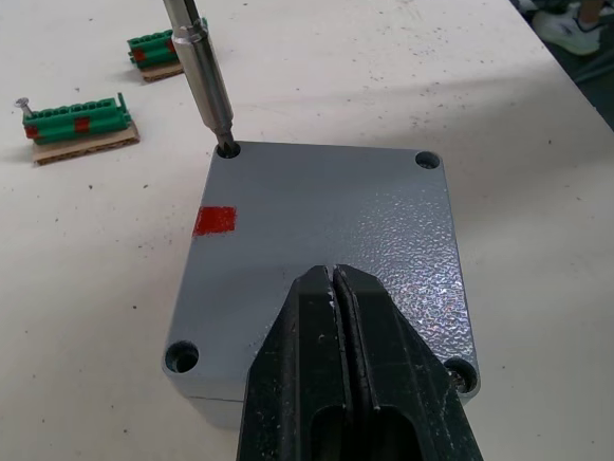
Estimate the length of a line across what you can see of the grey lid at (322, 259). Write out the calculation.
Real size ≈ 7.1 cm
Edge pixels: (182, 279), (455, 242)
Size in the image = √((455 − 182)² + (279 − 242)²) = 275 px
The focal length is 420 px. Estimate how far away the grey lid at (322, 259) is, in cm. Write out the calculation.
Distance = focal length × real size ÷ size in the image = 420 × 7.1 ÷ 275 = 10.8 cm
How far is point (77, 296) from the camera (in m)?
0.164
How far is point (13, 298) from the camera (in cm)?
16.4
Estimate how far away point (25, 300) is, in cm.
16.4
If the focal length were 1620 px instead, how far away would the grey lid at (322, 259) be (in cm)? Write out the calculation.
Distance = focal length × real size ÷ size in the image = 1620 × 7.1 ÷ 275 = 41.8 cm
